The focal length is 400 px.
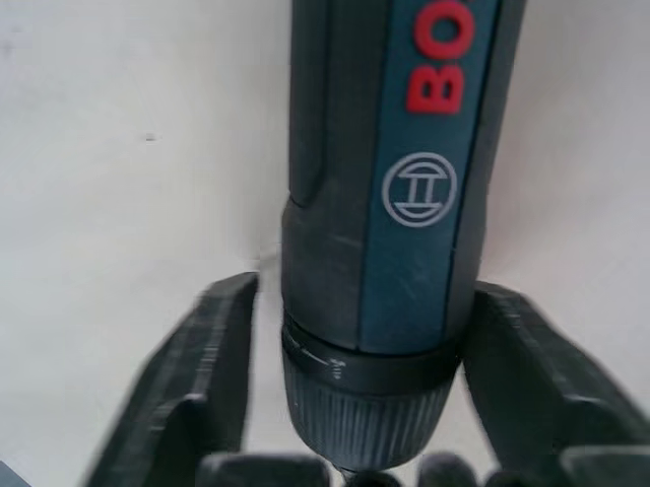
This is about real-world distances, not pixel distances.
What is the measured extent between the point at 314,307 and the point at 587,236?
0.195 ft

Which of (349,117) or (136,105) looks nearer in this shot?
(349,117)

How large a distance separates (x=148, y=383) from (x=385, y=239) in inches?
1.66

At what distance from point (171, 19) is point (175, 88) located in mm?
12

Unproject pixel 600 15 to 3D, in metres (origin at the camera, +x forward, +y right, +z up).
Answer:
(0.065, 0.046, 0.038)

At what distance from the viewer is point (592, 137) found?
0.241 feet

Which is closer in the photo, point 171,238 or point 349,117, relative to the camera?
point 349,117

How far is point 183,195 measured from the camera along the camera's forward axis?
89 mm

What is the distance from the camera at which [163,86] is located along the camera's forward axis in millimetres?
79

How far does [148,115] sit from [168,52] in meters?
0.013

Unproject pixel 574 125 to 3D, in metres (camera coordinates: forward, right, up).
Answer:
(0.072, 0.046, 0.022)

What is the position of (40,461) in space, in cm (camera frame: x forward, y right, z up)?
(13.5, -9.7, -7.4)

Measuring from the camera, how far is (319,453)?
87mm

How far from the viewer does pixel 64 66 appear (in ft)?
0.260

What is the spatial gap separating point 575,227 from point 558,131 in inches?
0.85

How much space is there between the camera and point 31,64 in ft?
0.262

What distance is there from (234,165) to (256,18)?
1.12 inches

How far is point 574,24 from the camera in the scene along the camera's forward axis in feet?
0.215

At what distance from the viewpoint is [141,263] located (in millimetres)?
98

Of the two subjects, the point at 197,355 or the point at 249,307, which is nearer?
the point at 197,355

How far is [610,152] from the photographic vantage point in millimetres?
75
